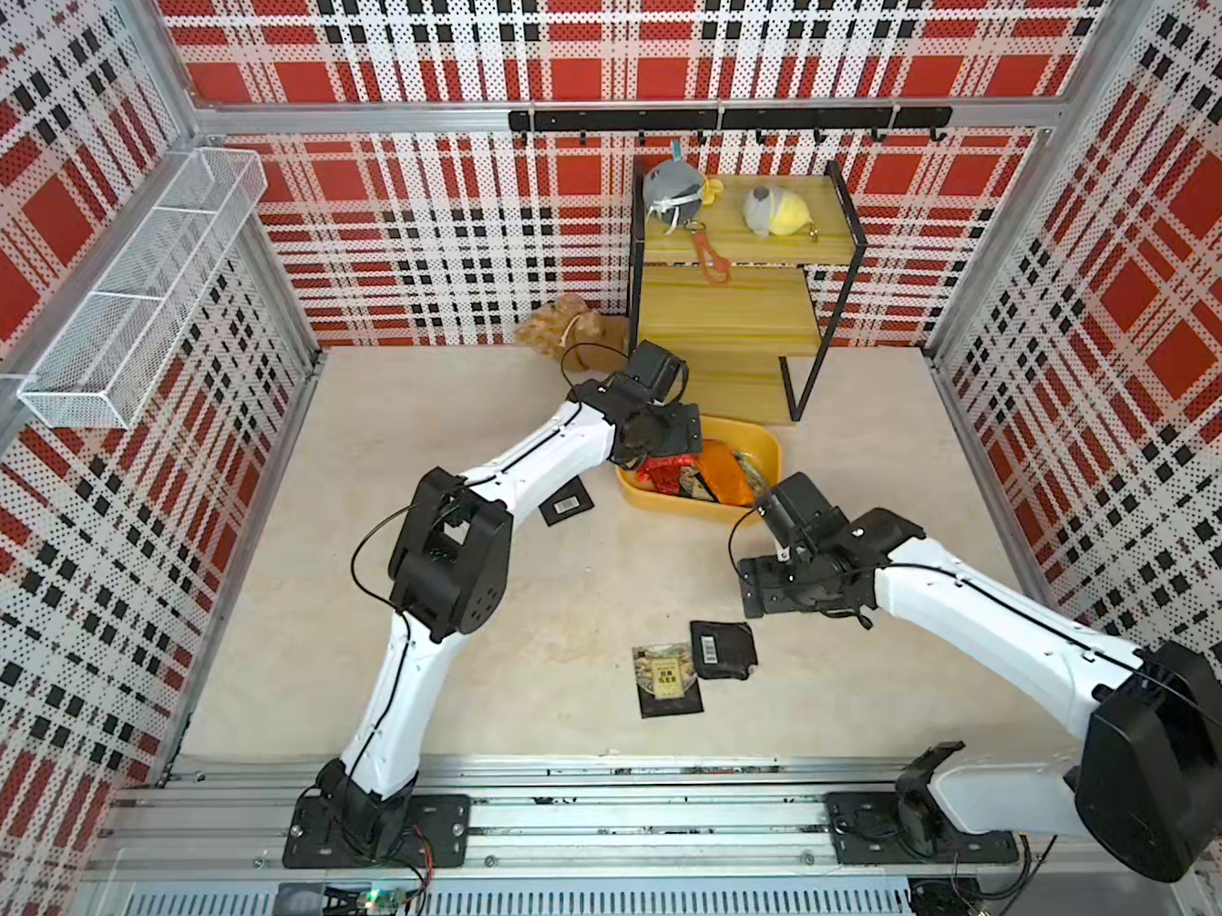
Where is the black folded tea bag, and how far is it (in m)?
(723, 649), 0.882 m
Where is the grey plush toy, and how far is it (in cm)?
(672, 188), 87.0 cm
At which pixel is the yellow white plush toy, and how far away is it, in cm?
(769, 211), 86.6 cm
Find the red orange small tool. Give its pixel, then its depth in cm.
(716, 269), 86.2 cm
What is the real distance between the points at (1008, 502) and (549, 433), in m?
0.84
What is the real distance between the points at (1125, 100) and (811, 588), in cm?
74.7
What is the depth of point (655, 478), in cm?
101.1
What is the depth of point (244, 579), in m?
0.96
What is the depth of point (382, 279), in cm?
117.6
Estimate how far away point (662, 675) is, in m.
0.86
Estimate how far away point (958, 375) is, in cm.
124.4
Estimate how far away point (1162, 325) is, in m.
0.79
